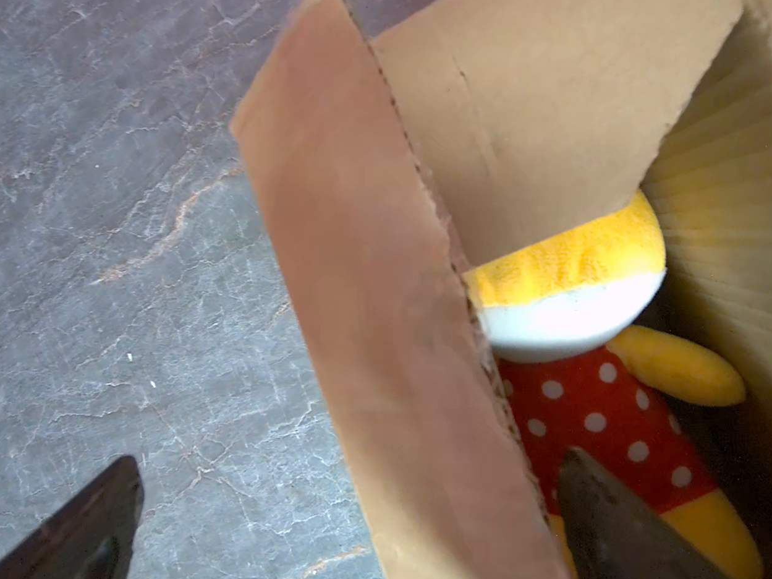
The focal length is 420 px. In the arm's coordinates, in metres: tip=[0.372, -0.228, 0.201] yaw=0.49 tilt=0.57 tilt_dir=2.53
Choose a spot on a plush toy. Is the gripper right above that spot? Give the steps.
Plush toy: at (589, 403)
Spot straight below the gripper: (424, 331)
Gap right in the picture ≈ 0.078 m
Gap up in the picture ≈ -0.012 m
Picture right, in the arm's axes = (cos(yaw), sin(yaw)) = (cos(0.49), sin(0.49)) = (0.882, 0.471)
Picture up, in the arm's axes = (-sin(yaw), cos(yaw)) = (-0.471, 0.882)
Move = gap right × picture right + gap up × picture up = 0.078 × (0.882, 0.471) + (-0.012) × (-0.471, 0.882) = (0.074, 0.026) m
Target = tip + move = (0.372, -0.228) + (0.074, 0.026) = (0.446, -0.202) m
Length of the move = √(0.074² + 0.026²) = 0.078 m
Lined up (within 0.02 m)? 0.078 ≥ 0.02, so no
